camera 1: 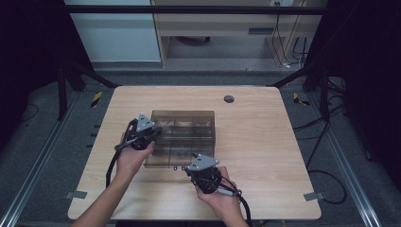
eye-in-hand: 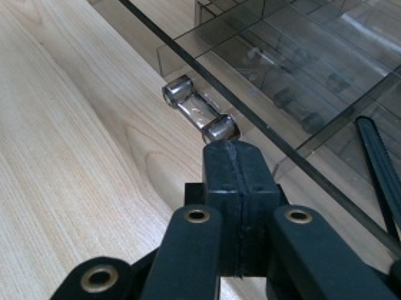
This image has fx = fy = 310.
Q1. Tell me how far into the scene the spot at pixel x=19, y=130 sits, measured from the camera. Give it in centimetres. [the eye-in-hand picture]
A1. approx. 21.0 cm

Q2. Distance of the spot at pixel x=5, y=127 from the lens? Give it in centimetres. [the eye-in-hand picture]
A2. approx. 21.1 cm

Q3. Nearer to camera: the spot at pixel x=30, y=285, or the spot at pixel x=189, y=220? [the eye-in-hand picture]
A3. the spot at pixel x=189, y=220

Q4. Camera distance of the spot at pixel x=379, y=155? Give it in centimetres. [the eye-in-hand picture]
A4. approx. 12.1 cm

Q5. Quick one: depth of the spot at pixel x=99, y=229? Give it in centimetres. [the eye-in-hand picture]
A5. approx. 17.5 cm

